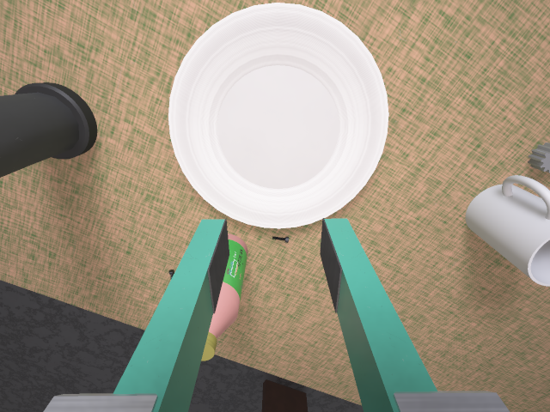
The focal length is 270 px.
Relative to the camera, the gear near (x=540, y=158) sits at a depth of 35 cm.
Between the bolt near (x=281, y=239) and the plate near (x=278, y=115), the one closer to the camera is the plate.
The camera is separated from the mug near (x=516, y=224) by 32 cm.
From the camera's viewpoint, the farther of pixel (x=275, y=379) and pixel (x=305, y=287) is pixel (x=275, y=379).
